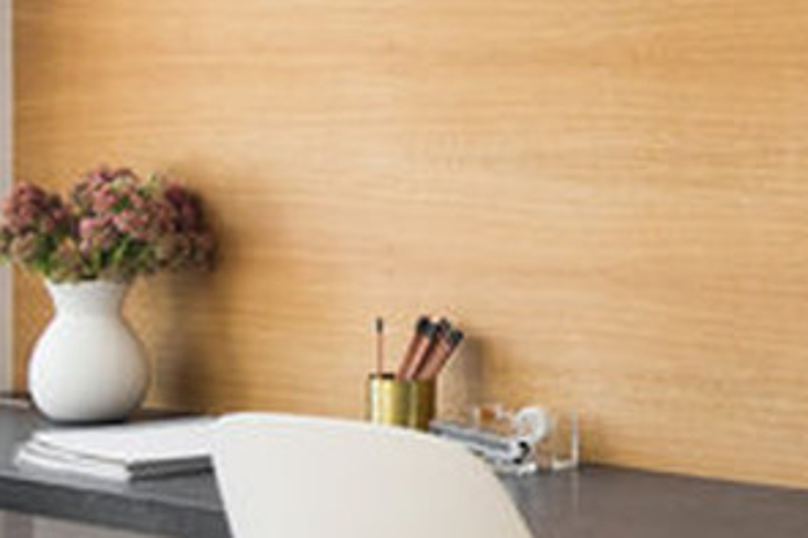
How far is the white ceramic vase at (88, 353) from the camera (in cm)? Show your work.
Opposite edges: (87, 281), (87, 425)
Actual size: about 20.5 cm
Size in the image = 425 - 281 = 144 px
Focal length: about 2550 px
Distance = focal length * actual size / size in the image = 2550 * 20.5 / 144 = 363.0 cm
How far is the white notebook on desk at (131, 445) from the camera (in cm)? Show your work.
Opposite edges: (19, 458), (214, 445)
Actual size: about 25.3 cm
Size in the image = sqrt((214 - 19)^2 + (458 - 445)^2) = 195 px
Distance = focal length * actual size / size in the image = 2550 * 25.3 / 195 = 330.8 cm
